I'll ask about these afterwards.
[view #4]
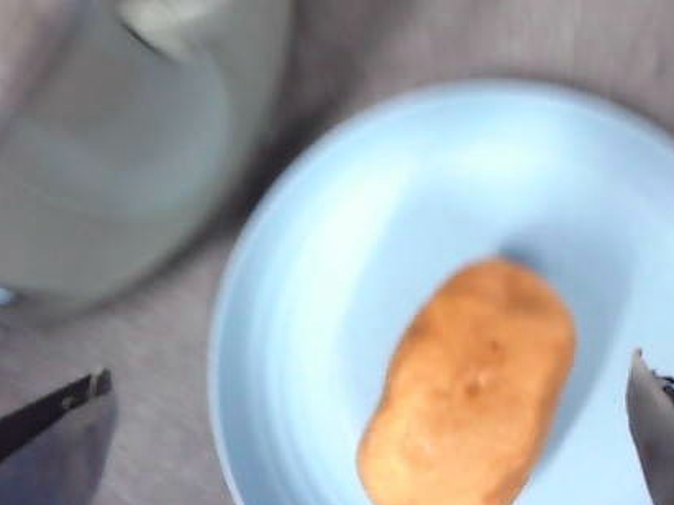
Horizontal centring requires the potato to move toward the left.
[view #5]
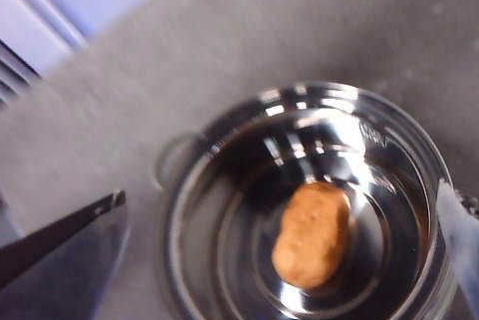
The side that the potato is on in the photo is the right.
